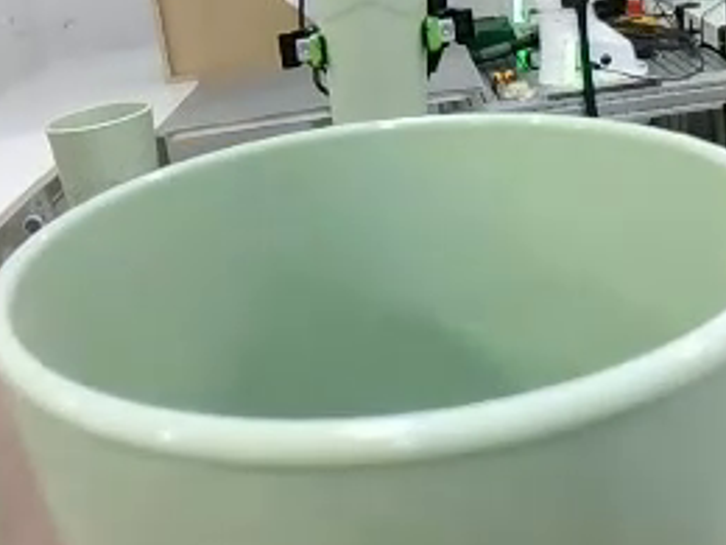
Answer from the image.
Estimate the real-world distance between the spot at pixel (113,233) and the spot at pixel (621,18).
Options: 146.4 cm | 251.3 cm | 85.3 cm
251.3 cm
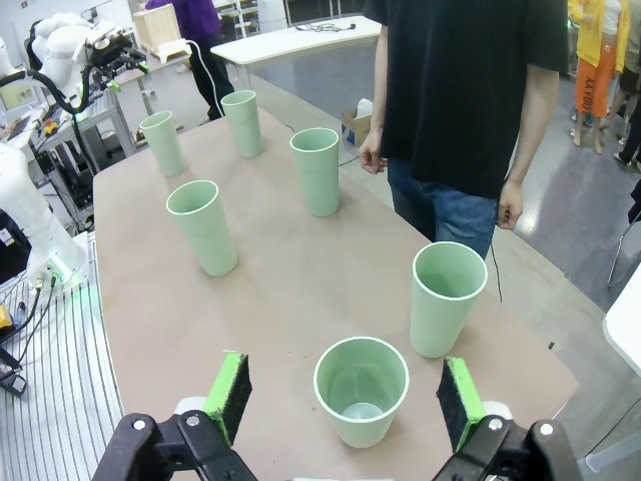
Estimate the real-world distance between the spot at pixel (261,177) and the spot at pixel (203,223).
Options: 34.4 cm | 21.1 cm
34.4 cm
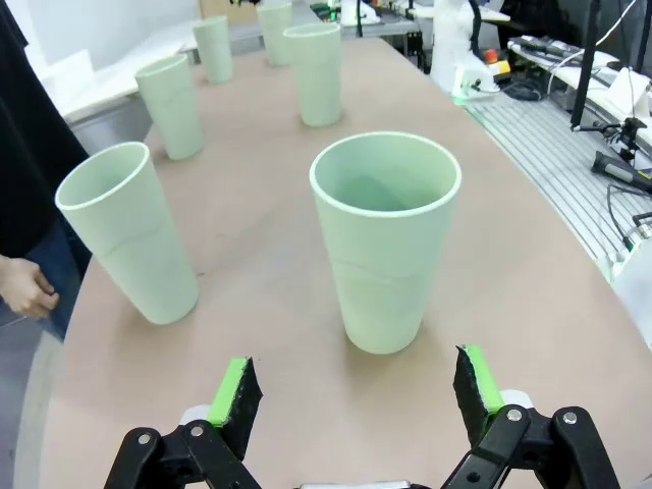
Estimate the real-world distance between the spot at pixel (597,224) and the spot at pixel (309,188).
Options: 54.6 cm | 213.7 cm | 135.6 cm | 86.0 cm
54.6 cm
